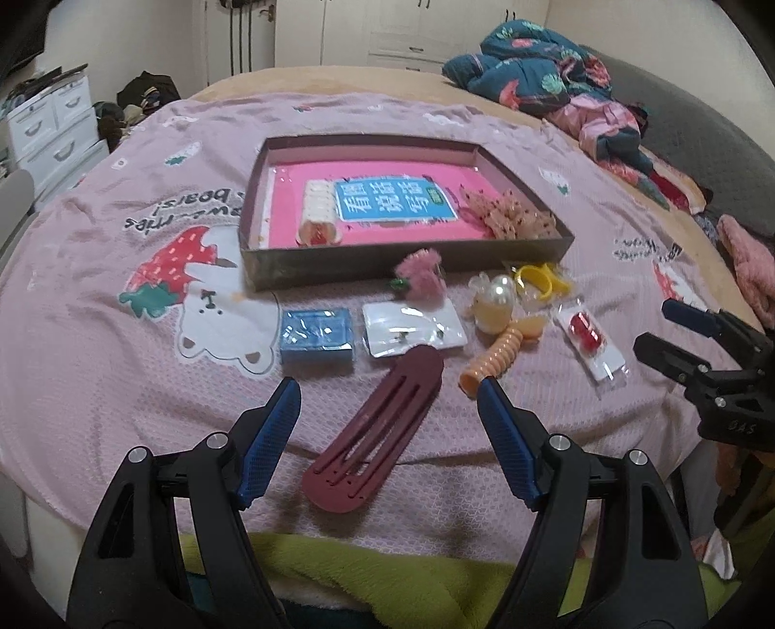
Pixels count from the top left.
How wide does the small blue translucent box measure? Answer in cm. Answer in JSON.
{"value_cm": 4.1}

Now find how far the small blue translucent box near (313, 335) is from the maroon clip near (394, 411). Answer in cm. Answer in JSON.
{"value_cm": 6.1}

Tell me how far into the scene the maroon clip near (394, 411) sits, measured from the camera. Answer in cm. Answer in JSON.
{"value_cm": 15.3}

